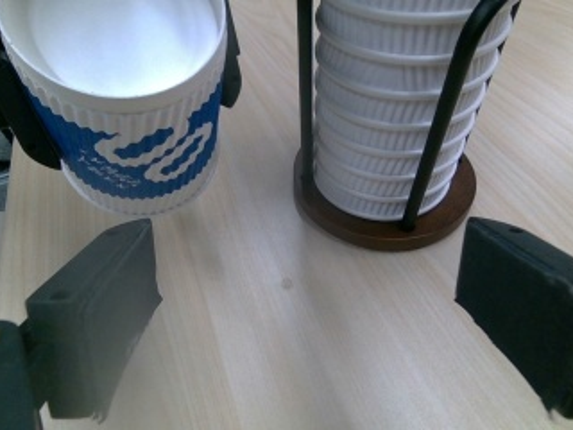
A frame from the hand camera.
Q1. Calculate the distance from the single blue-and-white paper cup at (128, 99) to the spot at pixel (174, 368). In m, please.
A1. 0.131 metres

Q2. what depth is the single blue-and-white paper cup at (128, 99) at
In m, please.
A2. 0.095 metres

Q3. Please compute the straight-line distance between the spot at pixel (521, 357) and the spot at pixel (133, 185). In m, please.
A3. 0.122 metres

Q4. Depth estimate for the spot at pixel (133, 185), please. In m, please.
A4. 0.135 metres

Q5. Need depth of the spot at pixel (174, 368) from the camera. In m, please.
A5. 0.179 metres

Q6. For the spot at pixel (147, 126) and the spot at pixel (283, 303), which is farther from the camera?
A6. the spot at pixel (283, 303)

